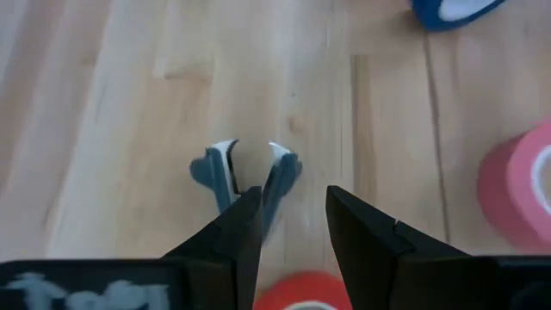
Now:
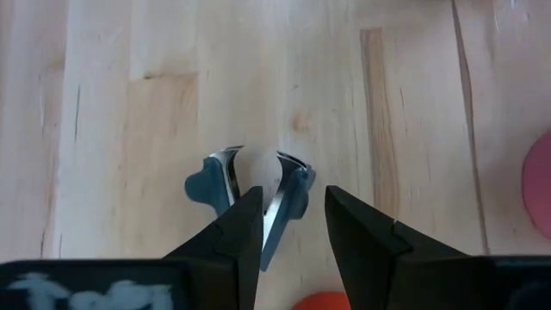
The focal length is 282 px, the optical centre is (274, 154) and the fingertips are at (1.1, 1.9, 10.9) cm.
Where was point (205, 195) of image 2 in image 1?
[205, 179]
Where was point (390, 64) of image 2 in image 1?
[373, 84]
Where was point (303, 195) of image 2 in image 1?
[293, 177]
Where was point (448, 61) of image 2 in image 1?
[420, 88]
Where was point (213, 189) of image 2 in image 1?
[212, 174]
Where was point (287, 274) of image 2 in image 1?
[273, 249]
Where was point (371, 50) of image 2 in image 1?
[359, 72]
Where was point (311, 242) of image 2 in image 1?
[296, 221]
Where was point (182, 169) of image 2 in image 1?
[188, 153]
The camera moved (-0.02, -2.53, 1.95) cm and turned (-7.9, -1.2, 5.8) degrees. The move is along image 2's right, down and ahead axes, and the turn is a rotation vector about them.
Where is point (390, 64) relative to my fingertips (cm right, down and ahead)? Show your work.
Match in image 1: (373, 84)
Lens distortion: small
Corrected for the turn = (373, 84) rotated by (7.9, 1.2, -5.8) degrees = (375, 30)
Shift in y = 30 - 64 = -34 px
Pixels from centre = 30 - 154 = -124 px
Depth = (focal length × move down - pixels from centre × move ahead) / shift = (282 × (-2.53) - (-124) × 1.95) / (-34) = (-713.46 - (-241.8)) / (-34) = -471.66 / (-34) = 13.9 cm
Right of the camera = (x - centre x) × depth / focal length = (390 - 274) × 13.9 / 282 = 5.7 cm
Down from the camera = (y - centre y) × depth / focal length = (64 - 154) × 13.9 / 282 = -4.4 cm
Offset = (right, down, depth) - fingertips = (5.7, -4.4, 13.9) - (1.1, 1.9, 10.9) = (4.6, -6.3, 3.0) cm
Between the fingers? no
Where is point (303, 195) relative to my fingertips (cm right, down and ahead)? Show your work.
Match in image 1: (293, 177)
Lens distortion: small
Corrected for the turn = (293, 177) rotated by (7.9, 1.2, -5.8) degrees = (299, 136)
Shift in y = 136 - 195 = -59 px
Pixels from centre = 136 - 154 = -18 px
Depth = (focal length × move down - pixels from centre × move ahead) / shift = (282 × (-2.53) - (-18) × 1.95) / (-59) = (-713.46 - (-35.1)) / (-59) = -678.36 / (-59) = 11.5 cm
Right of the camera = (x - centre x) × depth / focal length = (303 - 274) × 11.5 / 282 = 1.2 cm
Down from the camera = (y - centre y) × depth / focal length = (195 - 154) × 11.5 / 282 = 1.7 cm
Offset = (right, down, depth) - fingertips = (1.2, 1.7, 11.5) - (1.1, 1.9, 10.9) = (0.1, -0.2, 0.6) cm
Between the fingers? maybe
